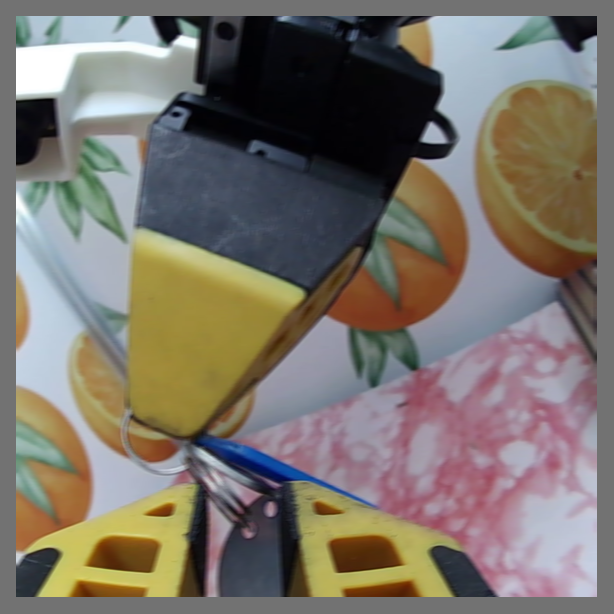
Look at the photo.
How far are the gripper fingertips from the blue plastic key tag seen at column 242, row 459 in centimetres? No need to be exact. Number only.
1
